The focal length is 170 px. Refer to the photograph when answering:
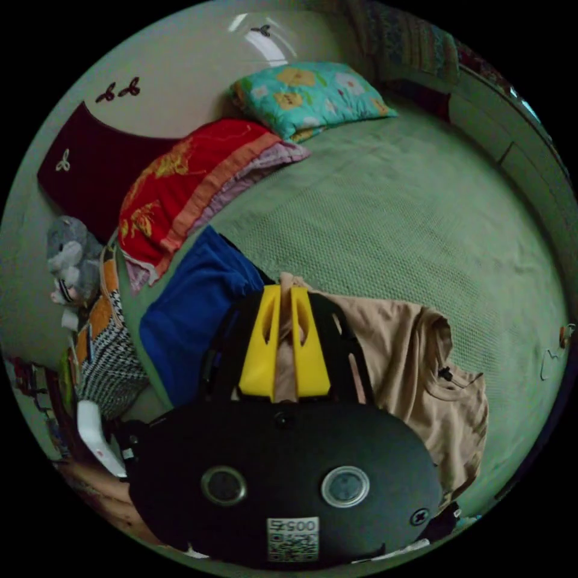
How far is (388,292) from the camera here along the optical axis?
0.265 m

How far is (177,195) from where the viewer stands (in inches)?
13.73

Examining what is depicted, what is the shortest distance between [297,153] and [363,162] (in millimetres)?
185

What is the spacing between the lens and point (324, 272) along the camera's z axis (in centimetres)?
29.9

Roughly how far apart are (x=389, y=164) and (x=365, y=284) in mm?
371

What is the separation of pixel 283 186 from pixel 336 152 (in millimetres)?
206

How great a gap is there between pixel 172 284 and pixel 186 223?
0.603 ft

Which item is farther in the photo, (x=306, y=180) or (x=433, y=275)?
(x=306, y=180)

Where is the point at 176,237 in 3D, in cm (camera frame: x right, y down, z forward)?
(-31.5, -15.0, 38.5)

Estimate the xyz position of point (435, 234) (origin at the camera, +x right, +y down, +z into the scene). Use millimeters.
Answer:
(309, -124, 268)

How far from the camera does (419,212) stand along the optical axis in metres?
0.287

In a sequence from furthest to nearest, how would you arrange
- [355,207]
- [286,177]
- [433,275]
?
[286,177]
[355,207]
[433,275]

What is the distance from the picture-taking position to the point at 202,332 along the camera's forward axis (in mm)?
280

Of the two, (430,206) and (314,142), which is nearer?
(430,206)

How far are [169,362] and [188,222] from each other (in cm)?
35.4

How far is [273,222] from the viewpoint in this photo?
1.160ft

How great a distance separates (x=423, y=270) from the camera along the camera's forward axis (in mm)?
259

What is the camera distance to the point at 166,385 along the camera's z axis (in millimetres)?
287

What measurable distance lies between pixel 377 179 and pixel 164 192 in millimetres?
564

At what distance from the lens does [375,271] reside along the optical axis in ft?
0.917

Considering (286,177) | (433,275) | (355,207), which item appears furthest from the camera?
(286,177)

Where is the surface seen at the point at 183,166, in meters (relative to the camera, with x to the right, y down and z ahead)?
(-0.292, -0.341, 0.323)

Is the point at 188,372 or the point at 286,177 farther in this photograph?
the point at 286,177
